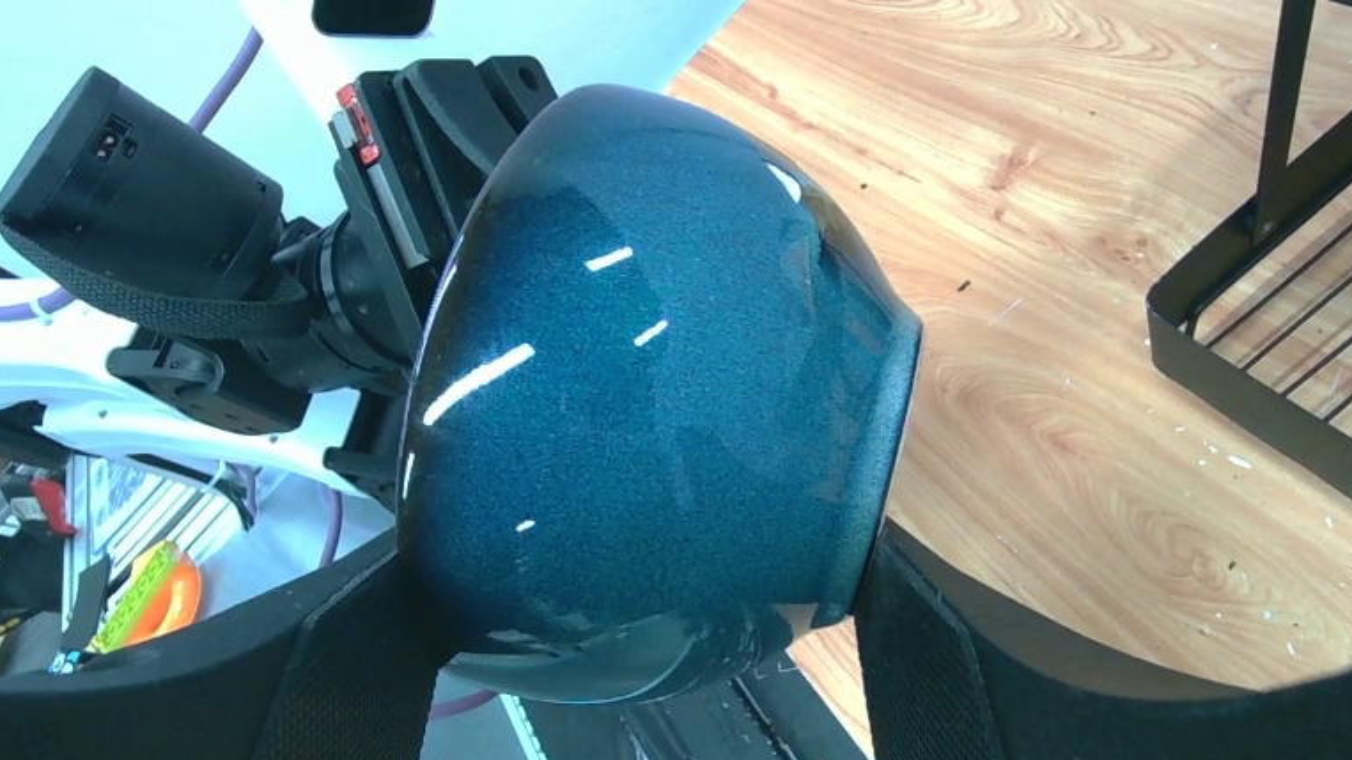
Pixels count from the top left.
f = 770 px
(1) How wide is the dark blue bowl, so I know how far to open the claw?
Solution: 73 millimetres.
